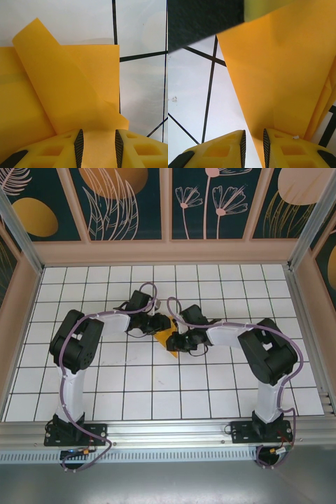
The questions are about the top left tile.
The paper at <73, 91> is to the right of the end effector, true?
nope
